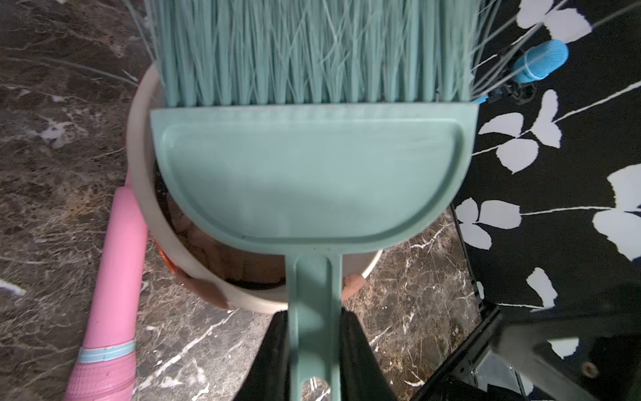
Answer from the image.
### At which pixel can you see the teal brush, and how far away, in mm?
(311, 173), 83 mm

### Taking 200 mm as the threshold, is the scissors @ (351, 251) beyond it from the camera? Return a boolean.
The camera can't see the scissors from here.

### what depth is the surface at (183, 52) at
It's about 79 mm away.

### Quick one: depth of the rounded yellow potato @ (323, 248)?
I don't see a rounded yellow potato.

